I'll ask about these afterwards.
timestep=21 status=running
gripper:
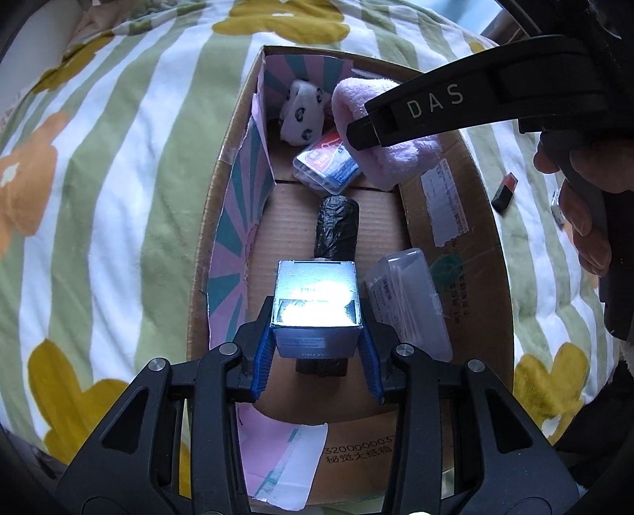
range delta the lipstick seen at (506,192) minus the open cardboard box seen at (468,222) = 0.108 m
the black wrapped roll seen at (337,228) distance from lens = 0.191 m
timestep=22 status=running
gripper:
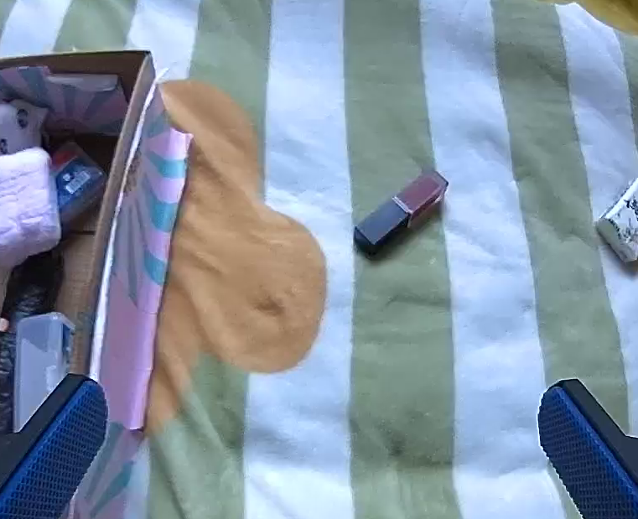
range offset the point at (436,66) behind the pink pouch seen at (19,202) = 0.096 m
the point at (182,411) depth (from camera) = 0.338 m
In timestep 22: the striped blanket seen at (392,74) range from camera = 0.434 m
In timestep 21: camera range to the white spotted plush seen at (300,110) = 0.202 m
